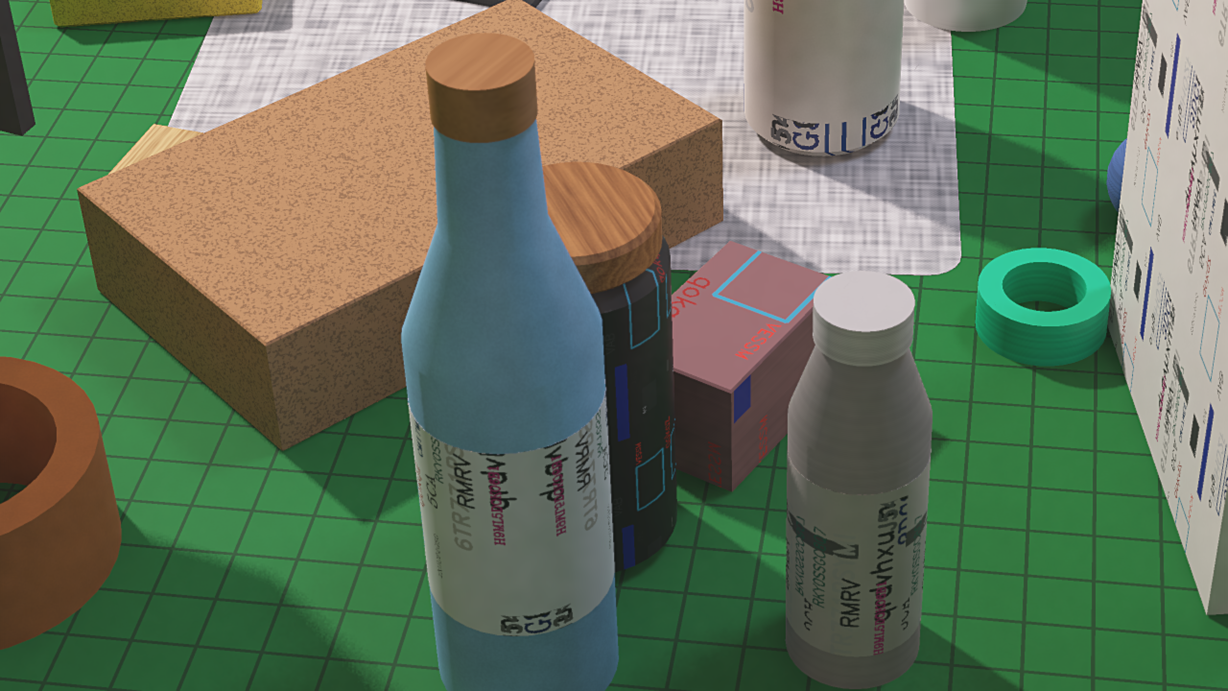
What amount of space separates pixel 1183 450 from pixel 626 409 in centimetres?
19.5

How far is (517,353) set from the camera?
2.272 feet

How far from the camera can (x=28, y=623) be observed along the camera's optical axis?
81.6 cm

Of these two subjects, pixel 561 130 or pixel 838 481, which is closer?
pixel 838 481

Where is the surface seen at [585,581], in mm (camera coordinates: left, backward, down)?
(9, -754, 73)

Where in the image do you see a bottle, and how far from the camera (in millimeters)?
(507, 398), 697 millimeters

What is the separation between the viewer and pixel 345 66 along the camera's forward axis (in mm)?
1105

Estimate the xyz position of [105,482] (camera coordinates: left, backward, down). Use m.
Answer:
(0.176, -0.835, 0.047)

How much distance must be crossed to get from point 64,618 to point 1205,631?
385 mm

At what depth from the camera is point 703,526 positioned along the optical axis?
33.55 inches

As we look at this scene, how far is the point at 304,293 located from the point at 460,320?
205 mm

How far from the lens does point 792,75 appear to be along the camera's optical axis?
100.5 centimetres

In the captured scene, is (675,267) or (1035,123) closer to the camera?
(675,267)

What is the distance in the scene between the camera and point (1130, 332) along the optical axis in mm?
894

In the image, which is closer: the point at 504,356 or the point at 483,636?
the point at 504,356

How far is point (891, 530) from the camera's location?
74.7 centimetres

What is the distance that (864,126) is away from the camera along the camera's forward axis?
1.021m

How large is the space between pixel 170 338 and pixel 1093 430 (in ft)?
1.155
